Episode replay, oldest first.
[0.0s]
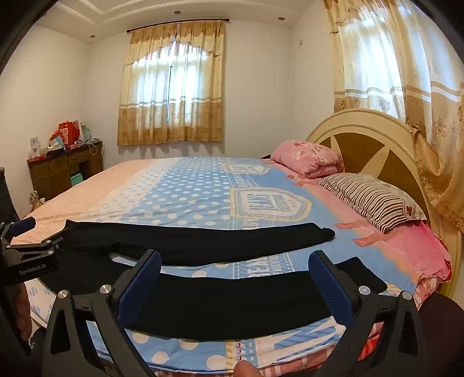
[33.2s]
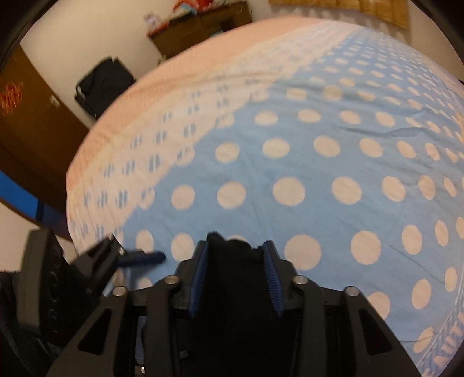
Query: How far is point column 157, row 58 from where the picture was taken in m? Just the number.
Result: 1.48
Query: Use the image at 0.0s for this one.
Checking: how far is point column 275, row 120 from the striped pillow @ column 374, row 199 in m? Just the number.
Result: 2.05
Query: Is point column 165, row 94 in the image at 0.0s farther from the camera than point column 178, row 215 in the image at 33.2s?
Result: Yep.
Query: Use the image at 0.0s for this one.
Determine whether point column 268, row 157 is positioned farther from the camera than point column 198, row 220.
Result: Yep.
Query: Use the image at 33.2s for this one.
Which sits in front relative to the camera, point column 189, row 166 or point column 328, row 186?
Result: point column 328, row 186
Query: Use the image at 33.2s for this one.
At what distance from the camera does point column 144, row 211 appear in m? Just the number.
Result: 0.21
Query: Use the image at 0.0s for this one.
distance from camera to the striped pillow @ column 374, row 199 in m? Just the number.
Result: 0.57
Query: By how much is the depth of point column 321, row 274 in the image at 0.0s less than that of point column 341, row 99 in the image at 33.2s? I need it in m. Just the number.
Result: 0.11
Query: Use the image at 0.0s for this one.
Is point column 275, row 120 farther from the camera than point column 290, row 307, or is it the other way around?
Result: point column 275, row 120
